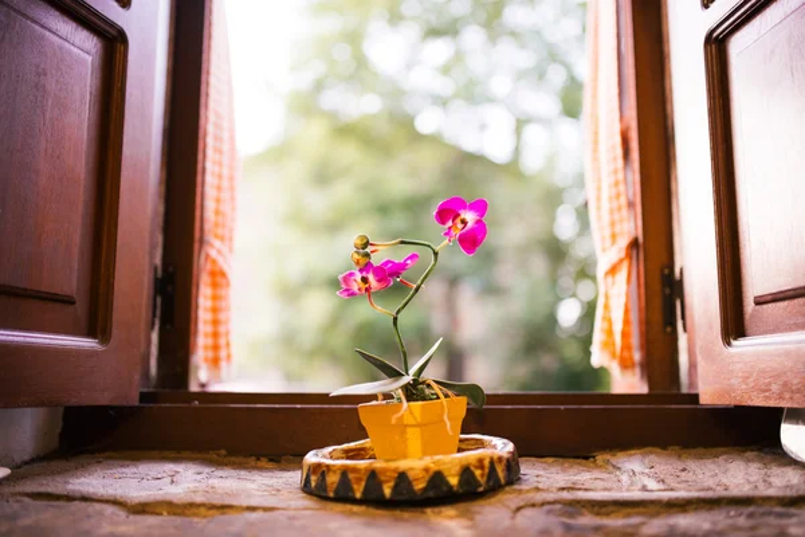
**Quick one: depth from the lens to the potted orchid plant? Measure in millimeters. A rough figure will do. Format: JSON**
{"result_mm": 725}

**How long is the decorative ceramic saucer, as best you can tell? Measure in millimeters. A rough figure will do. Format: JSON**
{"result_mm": 160}

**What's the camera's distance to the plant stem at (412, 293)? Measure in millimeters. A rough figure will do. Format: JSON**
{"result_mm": 731}

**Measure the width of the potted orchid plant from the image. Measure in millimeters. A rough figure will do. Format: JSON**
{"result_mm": 105}

